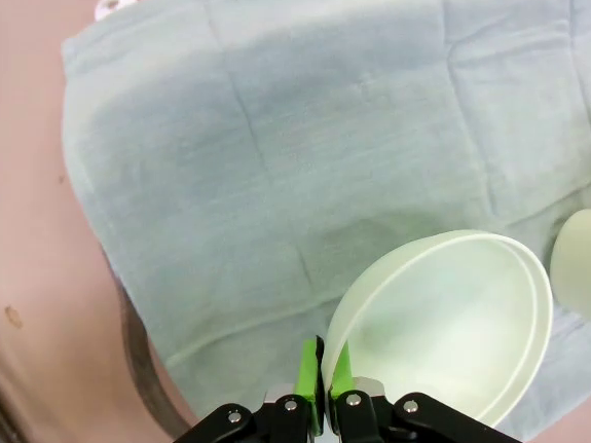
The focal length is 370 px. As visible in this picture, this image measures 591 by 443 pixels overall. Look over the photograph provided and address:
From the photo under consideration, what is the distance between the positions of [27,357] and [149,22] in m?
0.194

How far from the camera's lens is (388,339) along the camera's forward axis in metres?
0.158

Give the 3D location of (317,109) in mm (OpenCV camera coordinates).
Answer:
(10, -54, 174)

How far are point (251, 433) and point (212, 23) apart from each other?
164mm

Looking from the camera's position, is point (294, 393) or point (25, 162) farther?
point (25, 162)

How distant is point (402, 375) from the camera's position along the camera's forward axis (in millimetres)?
161

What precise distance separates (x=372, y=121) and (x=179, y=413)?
0.192m

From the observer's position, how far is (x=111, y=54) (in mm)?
146

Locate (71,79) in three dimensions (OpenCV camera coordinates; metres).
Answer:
(-0.107, -0.068, 0.147)

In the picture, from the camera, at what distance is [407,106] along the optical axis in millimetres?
184

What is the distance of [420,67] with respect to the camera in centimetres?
18.1

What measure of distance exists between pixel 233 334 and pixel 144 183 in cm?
8.4

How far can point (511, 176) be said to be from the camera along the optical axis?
0.190 meters

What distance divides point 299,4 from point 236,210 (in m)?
0.104

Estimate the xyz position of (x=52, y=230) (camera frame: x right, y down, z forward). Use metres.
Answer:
(-0.124, 0.004, 0.163)

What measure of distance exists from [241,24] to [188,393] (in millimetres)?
184

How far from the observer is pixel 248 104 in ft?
0.542

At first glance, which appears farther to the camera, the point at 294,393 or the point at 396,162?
the point at 396,162

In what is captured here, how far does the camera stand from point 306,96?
17.2 cm

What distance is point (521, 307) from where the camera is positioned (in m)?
0.152
